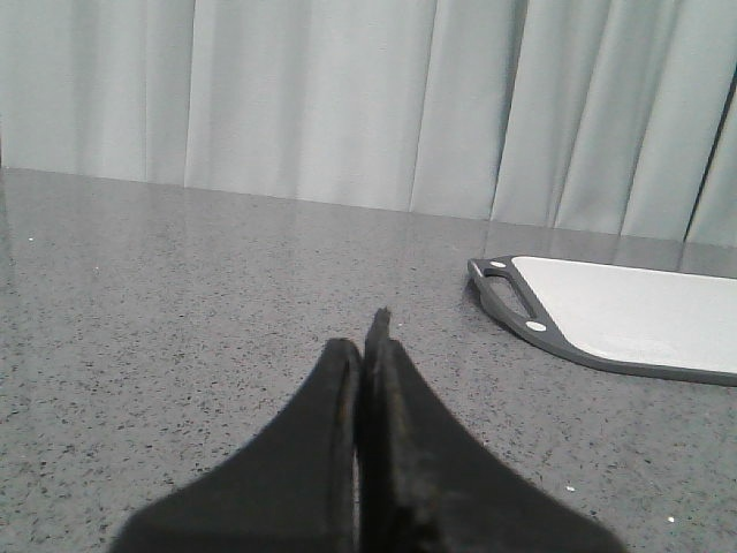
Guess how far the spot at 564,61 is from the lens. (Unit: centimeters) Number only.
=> 73.1
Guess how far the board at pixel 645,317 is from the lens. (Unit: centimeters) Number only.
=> 47.7
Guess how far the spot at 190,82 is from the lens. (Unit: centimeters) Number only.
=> 73.8
